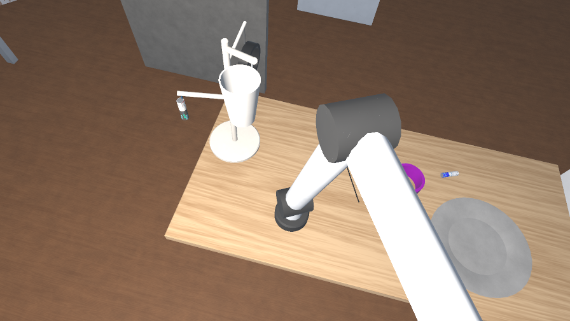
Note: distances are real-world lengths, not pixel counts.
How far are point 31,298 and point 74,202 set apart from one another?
43.4 centimetres

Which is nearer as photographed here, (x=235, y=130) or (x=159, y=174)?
(x=235, y=130)

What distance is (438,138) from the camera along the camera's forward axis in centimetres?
106.1

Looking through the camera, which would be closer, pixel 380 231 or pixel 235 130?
pixel 380 231

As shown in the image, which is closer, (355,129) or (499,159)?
(355,129)

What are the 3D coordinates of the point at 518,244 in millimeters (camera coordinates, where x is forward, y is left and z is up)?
(880, -614, -220)

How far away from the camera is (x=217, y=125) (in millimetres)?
1014

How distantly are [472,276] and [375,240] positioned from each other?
249mm

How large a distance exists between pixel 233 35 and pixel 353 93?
0.823 meters

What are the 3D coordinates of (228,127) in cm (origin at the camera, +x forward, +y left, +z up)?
(101.2, 17.0, 10.1)

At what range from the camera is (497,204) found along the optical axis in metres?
0.951

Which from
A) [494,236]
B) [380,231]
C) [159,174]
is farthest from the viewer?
[159,174]

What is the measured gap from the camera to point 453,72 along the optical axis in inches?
89.84

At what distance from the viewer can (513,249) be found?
2.870 feet

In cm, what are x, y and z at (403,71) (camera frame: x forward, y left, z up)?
(225.2, -79.9, 59.7)

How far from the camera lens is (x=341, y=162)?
16.87 inches

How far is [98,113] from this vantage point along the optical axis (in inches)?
74.87

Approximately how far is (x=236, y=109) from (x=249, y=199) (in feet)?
1.061

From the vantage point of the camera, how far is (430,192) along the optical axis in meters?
0.957

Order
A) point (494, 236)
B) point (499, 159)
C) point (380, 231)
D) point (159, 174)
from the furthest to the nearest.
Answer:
point (159, 174)
point (499, 159)
point (494, 236)
point (380, 231)

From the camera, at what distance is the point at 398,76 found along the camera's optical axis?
87.51 inches

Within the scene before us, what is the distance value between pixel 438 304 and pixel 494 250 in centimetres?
72.1

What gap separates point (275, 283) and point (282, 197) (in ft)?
2.789
